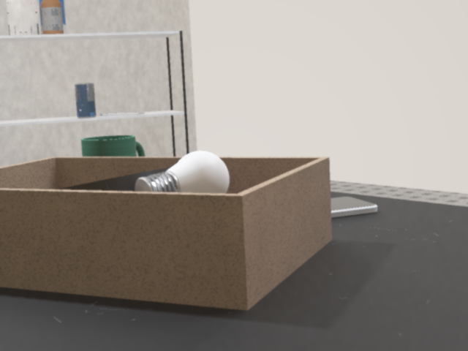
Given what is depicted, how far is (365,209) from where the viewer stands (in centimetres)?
73.8

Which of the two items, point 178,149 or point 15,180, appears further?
point 178,149

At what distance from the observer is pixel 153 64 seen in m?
5.308

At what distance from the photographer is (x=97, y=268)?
0.498m

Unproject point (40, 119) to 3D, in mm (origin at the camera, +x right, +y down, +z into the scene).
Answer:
(-690, -200, 2519)

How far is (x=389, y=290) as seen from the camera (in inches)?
18.97

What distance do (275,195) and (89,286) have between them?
147 mm

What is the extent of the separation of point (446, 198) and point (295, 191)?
5066 millimetres

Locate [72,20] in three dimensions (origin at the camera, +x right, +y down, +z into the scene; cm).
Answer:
(-101.8, -97.7, 445.9)

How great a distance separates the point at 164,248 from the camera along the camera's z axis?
473mm

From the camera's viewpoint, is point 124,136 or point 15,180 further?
point 124,136

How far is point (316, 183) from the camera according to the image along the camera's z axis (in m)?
0.590

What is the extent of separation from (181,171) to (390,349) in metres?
0.230

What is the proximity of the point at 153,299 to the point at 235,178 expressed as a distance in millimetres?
202

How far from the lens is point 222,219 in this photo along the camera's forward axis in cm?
45.3

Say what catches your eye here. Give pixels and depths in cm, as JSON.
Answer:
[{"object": "bulb", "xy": [189, 176], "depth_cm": 54.7}]

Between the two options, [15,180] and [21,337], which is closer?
[21,337]

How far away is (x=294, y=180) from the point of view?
21.18 inches
